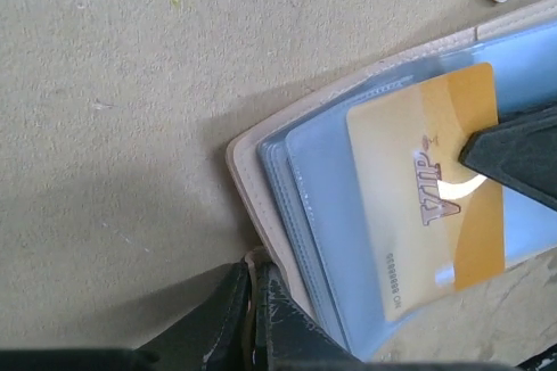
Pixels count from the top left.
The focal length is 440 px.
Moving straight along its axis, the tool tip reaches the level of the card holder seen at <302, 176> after 1 cm.
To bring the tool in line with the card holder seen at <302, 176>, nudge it right.
